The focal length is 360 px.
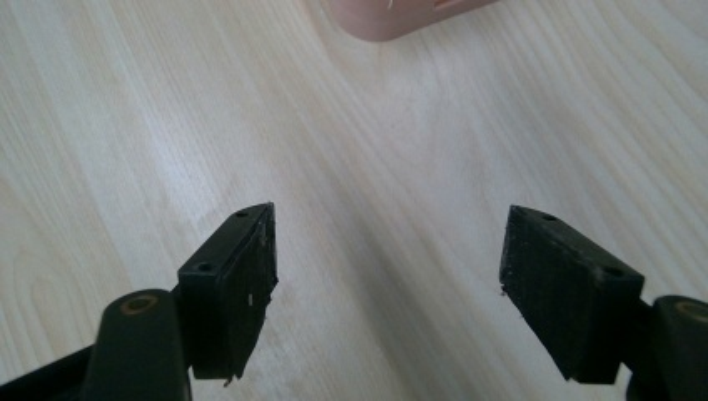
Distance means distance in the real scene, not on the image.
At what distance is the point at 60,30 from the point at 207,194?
101mm

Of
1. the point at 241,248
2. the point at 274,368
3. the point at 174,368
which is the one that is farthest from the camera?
the point at 274,368

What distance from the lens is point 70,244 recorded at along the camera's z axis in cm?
15.1

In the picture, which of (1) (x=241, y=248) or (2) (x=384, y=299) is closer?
(1) (x=241, y=248)

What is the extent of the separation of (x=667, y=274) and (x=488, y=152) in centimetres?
8.3

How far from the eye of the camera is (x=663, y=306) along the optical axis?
0.203ft

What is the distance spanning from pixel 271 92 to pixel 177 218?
6.6 centimetres

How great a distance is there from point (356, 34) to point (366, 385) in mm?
143

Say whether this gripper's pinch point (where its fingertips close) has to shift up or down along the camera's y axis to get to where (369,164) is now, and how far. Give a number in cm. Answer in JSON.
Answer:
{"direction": "up", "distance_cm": 2.1}

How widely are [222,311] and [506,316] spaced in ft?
0.38

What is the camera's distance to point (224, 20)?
0.16m

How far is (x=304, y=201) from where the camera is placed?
0.490 ft

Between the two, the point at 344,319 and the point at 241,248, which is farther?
the point at 344,319

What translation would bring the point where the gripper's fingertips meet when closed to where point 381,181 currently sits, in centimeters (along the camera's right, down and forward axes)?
(0.3, -1.4, 3.6)

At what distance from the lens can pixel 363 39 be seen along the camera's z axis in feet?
0.51

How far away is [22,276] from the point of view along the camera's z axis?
0.493ft

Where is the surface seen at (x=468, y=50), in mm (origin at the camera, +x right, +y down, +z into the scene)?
(49, -63, 153)

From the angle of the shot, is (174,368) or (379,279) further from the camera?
(379,279)

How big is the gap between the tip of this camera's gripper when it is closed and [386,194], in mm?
37

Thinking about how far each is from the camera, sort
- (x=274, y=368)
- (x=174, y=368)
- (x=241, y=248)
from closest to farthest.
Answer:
(x=174, y=368)
(x=241, y=248)
(x=274, y=368)

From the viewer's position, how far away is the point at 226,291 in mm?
67

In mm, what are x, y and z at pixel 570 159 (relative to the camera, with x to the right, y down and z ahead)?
(88, -16, 147)

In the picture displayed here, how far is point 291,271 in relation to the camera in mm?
147

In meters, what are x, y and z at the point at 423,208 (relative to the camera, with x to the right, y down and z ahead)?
(0.028, 0.003, 0.147)

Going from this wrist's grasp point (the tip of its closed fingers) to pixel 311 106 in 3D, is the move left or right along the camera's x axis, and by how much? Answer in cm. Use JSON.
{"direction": "left", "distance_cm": 2.6}

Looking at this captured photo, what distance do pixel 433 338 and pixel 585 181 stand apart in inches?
3.45

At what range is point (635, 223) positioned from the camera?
0.468ft
